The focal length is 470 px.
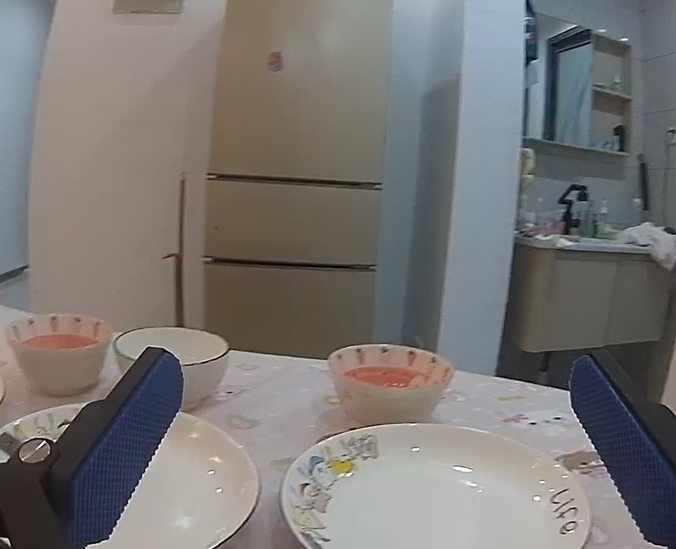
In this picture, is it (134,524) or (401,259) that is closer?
(134,524)

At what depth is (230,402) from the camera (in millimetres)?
476

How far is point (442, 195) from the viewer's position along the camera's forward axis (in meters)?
1.566

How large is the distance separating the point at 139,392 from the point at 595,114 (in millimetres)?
2326

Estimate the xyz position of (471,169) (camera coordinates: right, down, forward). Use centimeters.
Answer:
(43.7, -33.9, 146.9)

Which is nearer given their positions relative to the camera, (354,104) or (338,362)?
(338,362)

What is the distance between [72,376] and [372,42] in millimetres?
1249

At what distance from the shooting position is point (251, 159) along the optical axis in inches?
52.20

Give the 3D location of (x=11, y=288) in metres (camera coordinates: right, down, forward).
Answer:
(-2.516, 0.190, 2.987)

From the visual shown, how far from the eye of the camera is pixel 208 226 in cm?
135.4

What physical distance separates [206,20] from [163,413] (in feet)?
6.448

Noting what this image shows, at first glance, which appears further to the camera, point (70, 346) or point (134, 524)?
point (70, 346)

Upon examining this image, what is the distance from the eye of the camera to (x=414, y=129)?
1848mm

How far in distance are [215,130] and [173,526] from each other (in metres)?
1.219

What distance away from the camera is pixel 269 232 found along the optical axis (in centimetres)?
136.9

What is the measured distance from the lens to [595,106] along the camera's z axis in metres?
1.884

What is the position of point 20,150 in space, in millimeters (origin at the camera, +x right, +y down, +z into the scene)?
(-2584, -888, 3051)

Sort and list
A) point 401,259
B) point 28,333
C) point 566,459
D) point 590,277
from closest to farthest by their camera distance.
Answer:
point 566,459 → point 28,333 → point 590,277 → point 401,259

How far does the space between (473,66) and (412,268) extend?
829 mm

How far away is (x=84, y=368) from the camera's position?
16.41 inches

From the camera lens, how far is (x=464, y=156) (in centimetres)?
145.9

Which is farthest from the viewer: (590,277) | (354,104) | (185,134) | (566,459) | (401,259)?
(401,259)

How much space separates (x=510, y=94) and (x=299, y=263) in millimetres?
900
